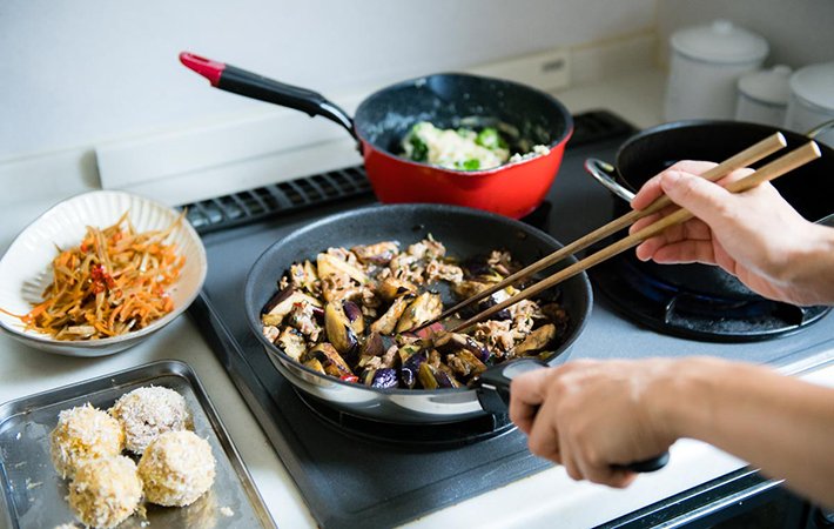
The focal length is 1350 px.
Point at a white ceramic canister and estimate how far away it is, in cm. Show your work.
Pixel: (710, 69)
Opposite edges: (667, 120), (742, 28)
Size in pixels = sqrt((742 - 667)^2 + (120 - 28)^2) = 119 px
True size: about 11.5 cm
Distance = focal length * true size / size in pixels = 1350 * 11.5 / 119 = 130.5 cm
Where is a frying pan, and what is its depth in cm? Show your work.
Pixel: (409, 232)
Opposite edges: (247, 281), (666, 454)
Size in pixels = sqrt((666 - 247)^2 + (454 - 281)^2) = 453 px
True size: about 35.9 cm
Distance = focal length * true size / size in pixels = 1350 * 35.9 / 453 = 107.0 cm
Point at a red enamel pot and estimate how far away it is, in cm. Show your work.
Pixel: (444, 113)
Opposite edges: (183, 64), (560, 162)
Size in pixels = sqrt((560 - 183)^2 + (162 - 64)^2) = 390 px
True size: about 34.9 cm
Distance = focal length * true size / size in pixels = 1350 * 34.9 / 390 = 120.8 cm
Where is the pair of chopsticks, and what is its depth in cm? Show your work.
Pixel: (644, 232)
Opposite edges: (418, 327), (813, 144)
Size in pixels = sqrt((813 - 418)^2 + (327 - 144)^2) = 435 px
True size: about 29.5 cm
Distance = focal length * true size / size in pixels = 1350 * 29.5 / 435 = 91.6 cm
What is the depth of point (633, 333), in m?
1.064
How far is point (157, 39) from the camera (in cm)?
122.4
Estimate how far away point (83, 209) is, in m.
1.137
